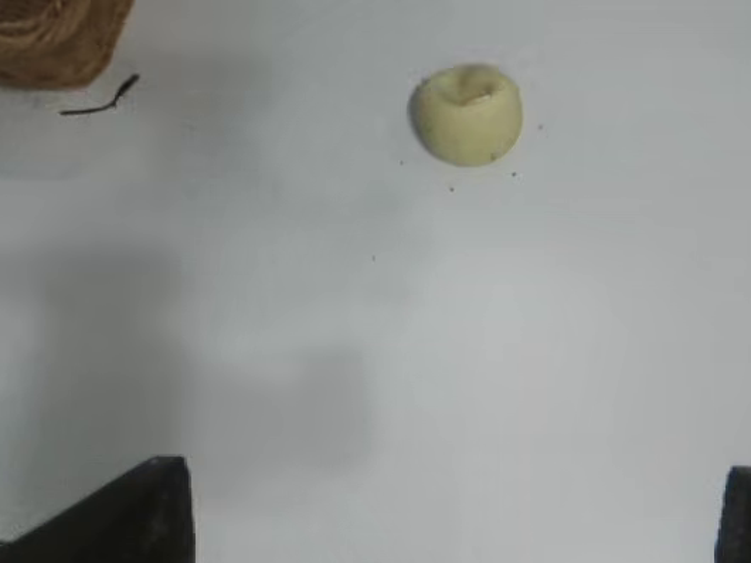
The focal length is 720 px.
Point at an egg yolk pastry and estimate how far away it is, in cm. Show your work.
Position in the image: (466, 115)
Opposite edges: (465, 64), (465, 166)
Size in the image = 166 - 64 = 102 px
Physical size ~ 6.0 cm
Distance = focal length * physical size / size in the image = 720 * 6.0 / 102 = 42.4 cm
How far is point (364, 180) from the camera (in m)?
0.427
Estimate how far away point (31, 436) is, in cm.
36.5
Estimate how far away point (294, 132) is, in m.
0.438
